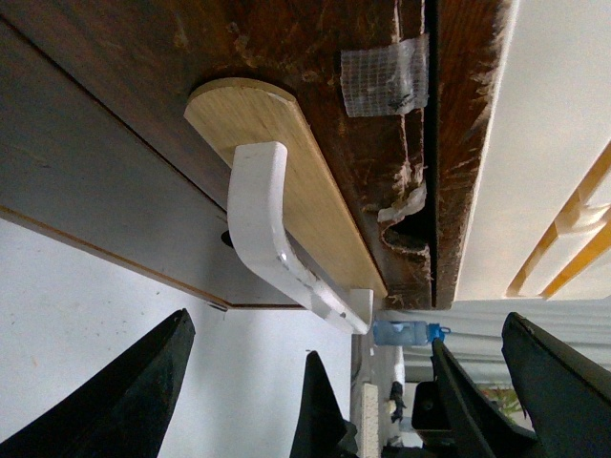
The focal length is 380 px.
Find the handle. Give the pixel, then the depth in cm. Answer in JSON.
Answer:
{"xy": [278, 248], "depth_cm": 9.8}

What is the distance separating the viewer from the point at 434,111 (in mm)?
93

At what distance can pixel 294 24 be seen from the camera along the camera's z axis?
69mm

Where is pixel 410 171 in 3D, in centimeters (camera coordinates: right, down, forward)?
(3.2, -1.9, 11.5)

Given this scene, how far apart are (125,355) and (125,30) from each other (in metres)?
0.07

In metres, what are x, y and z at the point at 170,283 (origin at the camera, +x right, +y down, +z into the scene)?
(-0.102, 0.037, 0.288)

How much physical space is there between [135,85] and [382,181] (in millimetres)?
73

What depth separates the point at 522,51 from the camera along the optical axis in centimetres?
7.7

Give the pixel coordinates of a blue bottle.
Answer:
(406,332)

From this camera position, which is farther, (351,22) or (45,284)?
(45,284)

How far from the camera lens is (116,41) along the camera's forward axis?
3.05 inches

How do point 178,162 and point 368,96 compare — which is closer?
point 368,96

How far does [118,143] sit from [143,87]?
3.0cm

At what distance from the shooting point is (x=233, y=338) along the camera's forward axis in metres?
0.39

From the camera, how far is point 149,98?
0.303ft

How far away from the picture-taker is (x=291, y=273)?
10.7 cm

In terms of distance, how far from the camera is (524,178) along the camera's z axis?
123mm

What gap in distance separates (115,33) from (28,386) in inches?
7.75

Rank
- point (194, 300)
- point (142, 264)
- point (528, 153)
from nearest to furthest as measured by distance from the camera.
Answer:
point (528, 153)
point (142, 264)
point (194, 300)
